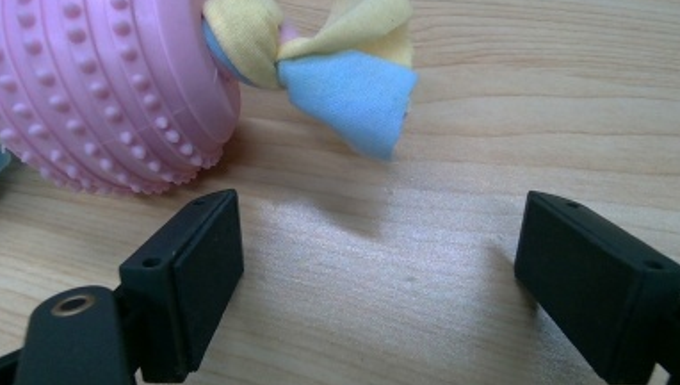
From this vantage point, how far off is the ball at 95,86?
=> Roughly 7.2 cm
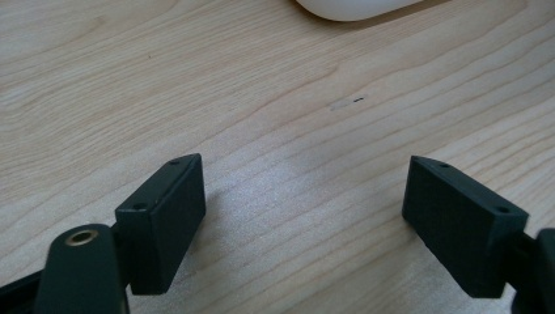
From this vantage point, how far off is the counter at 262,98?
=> Roughly 12.9 cm
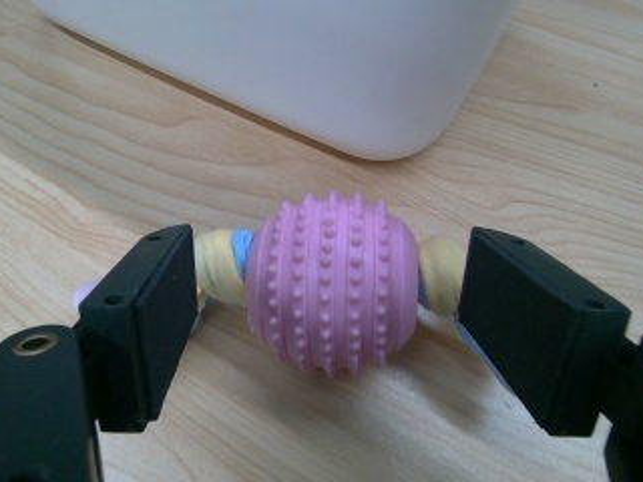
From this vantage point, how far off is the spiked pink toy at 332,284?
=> Roughly 11.2 cm
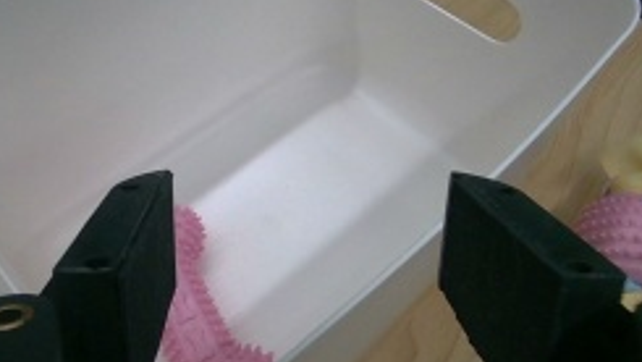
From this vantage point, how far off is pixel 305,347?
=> Roughly 14.5 cm
